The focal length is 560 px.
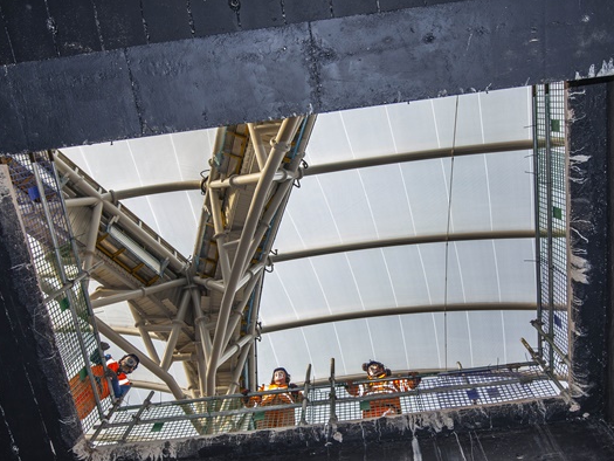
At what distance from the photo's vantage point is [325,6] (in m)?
3.03

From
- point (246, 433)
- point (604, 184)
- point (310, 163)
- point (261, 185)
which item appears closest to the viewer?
point (604, 184)

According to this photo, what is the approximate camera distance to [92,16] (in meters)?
3.16

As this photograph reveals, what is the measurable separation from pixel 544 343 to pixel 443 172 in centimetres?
696

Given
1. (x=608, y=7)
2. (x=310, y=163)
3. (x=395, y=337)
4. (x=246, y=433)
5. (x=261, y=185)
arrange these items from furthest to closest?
(x=395, y=337) → (x=310, y=163) → (x=261, y=185) → (x=246, y=433) → (x=608, y=7)

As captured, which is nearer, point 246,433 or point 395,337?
point 246,433

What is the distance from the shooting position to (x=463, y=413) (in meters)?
4.23

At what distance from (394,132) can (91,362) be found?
7.72m

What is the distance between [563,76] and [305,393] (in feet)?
10.5

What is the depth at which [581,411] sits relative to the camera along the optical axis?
413cm

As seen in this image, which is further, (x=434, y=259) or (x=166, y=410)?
(x=434, y=259)

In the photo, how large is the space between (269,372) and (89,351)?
11.2m

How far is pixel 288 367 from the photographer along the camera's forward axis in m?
15.3

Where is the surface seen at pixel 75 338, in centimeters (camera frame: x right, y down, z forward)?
(-183, 86, 449)

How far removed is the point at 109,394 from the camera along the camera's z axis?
16.5ft

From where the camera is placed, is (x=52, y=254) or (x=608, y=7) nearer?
(x=608, y=7)

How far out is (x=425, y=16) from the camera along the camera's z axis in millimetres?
2830

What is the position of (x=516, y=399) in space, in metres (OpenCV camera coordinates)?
(1.67, 1.35, 4.28)

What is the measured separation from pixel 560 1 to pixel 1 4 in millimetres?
2938

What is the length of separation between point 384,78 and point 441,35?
356mm

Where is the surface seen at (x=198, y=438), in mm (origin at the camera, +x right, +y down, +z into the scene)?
(-861, 1652, 4391)

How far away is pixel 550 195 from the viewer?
4.14m

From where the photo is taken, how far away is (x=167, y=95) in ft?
9.73
